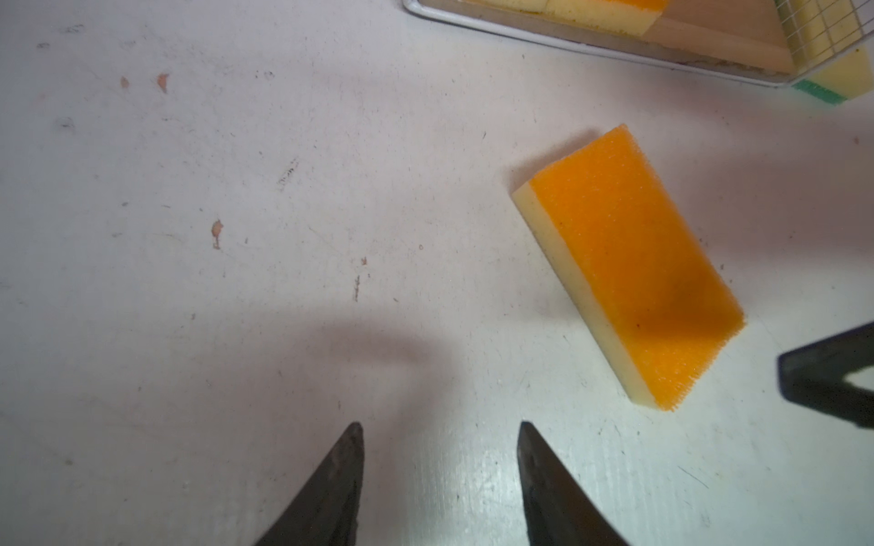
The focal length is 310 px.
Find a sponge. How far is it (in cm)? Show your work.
Position in the image: (653, 300)
Edges: (569, 156), (699, 376)
Size in the image = sqrt((699 - 569)^2 + (376 - 156)^2) = 256 px
Actual size ≈ 11.5 cm
Distance from the camera = focal length * actual size / size in the image = 310 * 11.5 / 256 = 13.9 cm
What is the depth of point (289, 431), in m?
0.112
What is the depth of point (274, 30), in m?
0.141
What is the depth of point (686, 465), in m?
0.154
